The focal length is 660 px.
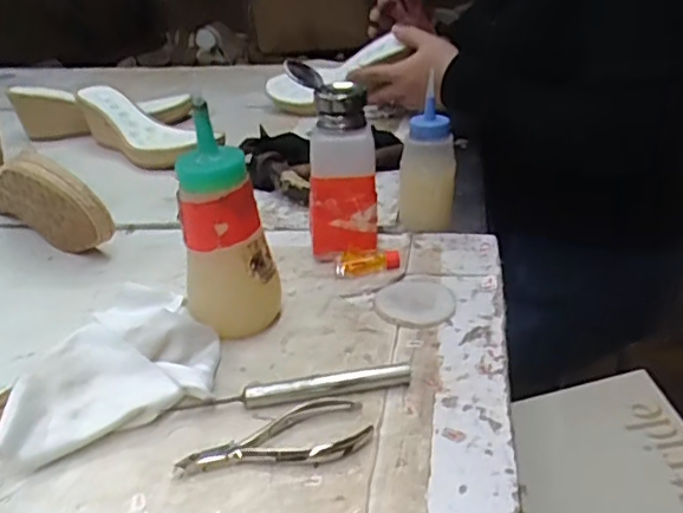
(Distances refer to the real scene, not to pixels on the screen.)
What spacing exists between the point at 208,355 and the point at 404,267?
0.178 meters

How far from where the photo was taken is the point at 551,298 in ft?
3.003

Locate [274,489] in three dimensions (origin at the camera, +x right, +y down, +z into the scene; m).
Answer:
(-0.034, 0.120, 0.341)

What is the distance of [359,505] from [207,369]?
13.5 centimetres

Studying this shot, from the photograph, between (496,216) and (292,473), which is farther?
(496,216)

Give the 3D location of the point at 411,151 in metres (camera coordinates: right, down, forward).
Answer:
(0.060, -0.089, 0.567)

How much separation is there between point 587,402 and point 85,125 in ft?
2.267

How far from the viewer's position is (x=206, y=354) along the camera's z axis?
43.1cm

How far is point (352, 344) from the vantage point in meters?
0.448

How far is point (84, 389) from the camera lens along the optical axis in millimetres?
387

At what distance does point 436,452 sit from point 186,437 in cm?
14.1

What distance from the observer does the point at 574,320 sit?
935 millimetres

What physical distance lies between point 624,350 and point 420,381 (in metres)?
0.710

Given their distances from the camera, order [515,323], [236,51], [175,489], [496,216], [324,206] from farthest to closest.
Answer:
[236,51], [496,216], [515,323], [324,206], [175,489]

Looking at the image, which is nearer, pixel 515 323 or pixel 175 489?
pixel 175 489

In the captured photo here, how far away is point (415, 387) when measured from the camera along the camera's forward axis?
404 mm

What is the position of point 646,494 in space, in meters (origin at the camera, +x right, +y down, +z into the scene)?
(0.263, 0.205, 0.572)

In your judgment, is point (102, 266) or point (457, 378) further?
point (102, 266)

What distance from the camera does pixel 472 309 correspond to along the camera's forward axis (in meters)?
0.479

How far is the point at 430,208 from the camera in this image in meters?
0.573

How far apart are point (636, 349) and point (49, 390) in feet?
2.903

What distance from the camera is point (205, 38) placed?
2293 millimetres

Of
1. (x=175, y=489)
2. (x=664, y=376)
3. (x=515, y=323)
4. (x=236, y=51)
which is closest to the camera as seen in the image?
(x=175, y=489)
